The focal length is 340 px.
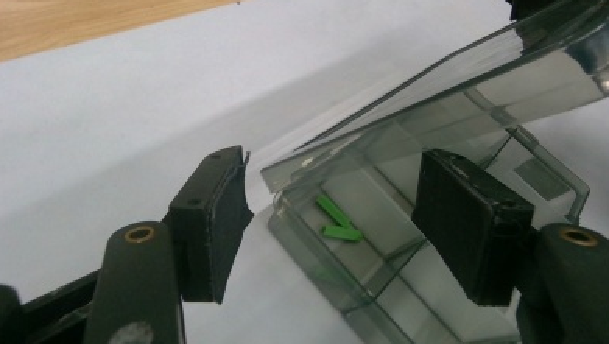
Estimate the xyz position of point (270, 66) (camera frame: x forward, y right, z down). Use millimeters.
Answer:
(267, -27, -84)

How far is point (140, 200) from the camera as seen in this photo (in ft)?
0.597

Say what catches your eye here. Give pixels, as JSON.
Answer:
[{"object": "lid", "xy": [449, 81]}]

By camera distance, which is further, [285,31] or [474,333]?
[285,31]

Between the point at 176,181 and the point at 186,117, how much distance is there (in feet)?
0.157

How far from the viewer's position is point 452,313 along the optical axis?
19.0cm

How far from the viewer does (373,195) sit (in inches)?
7.47

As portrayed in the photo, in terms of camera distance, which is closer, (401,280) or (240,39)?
(401,280)

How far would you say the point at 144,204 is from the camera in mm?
181

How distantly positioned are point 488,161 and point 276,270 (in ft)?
0.527

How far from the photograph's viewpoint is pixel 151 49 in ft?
0.782

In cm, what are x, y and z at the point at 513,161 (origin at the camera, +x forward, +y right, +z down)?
(26.3, 16.1, -0.8)

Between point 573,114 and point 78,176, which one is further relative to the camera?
point 573,114

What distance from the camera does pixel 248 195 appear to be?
0.204 m

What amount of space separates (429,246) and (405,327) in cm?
5.1

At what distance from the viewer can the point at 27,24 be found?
24.2 cm

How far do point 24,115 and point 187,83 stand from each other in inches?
3.74

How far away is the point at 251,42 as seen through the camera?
0.901 ft
